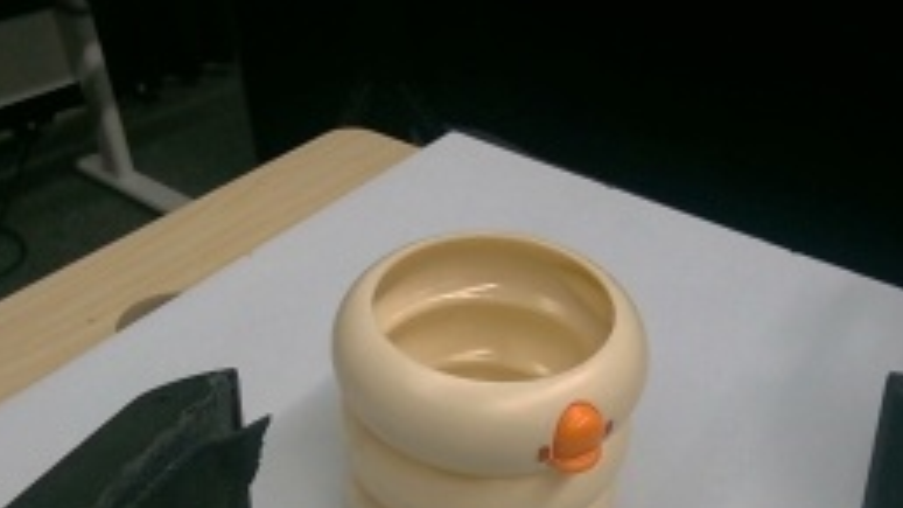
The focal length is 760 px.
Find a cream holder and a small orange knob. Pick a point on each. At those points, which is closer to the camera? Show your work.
Cream holder: at (488, 338), depth ≈ 28.5 cm
Small orange knob: at (575, 450), depth ≈ 21.7 cm
Compare the depths: 21.7 < 28.5
Closer: small orange knob
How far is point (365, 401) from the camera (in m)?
0.226
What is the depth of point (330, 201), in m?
0.499
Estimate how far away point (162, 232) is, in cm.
47.0
